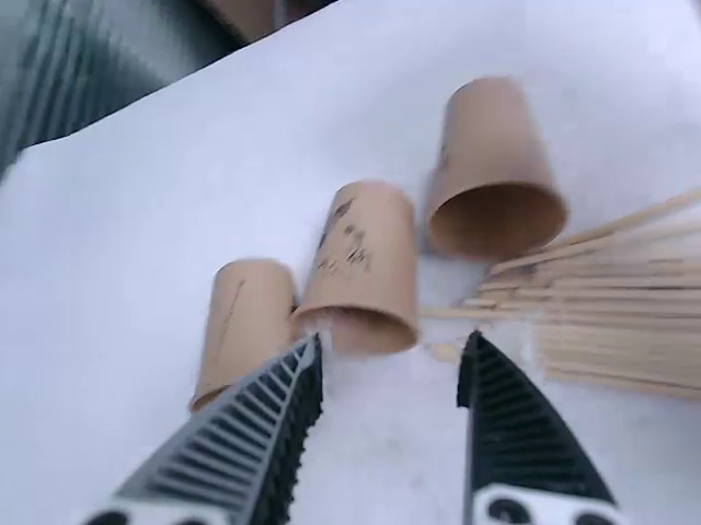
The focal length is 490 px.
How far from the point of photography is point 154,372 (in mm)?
376

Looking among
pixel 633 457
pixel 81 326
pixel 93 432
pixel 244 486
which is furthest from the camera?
pixel 81 326

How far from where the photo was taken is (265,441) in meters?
0.093

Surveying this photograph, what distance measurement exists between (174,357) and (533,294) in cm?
26.0

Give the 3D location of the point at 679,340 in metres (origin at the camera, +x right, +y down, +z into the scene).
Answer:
(0.161, 0.039, 0.244)

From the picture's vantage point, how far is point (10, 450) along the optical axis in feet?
1.337

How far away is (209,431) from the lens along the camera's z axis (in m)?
0.094

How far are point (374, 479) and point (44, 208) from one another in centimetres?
45.6

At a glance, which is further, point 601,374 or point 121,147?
point 121,147

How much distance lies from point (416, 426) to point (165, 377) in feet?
0.643

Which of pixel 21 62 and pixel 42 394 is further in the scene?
pixel 21 62

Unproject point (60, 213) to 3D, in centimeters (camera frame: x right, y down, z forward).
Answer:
(-29.9, -5.0, 51.1)

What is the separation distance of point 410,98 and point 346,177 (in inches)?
3.04

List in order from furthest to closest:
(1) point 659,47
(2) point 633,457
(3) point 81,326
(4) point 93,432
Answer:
(3) point 81,326
(4) point 93,432
(1) point 659,47
(2) point 633,457

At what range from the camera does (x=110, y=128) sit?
536mm

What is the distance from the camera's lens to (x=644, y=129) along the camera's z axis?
29.2cm

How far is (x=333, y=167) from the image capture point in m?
0.382

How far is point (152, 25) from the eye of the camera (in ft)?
2.998

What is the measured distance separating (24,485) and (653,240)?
47.3 centimetres

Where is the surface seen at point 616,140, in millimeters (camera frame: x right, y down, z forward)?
(158, -73, 297)

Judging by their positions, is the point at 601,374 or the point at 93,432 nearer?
the point at 601,374

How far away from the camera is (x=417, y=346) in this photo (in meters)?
0.300

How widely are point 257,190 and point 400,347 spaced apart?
0.614ft
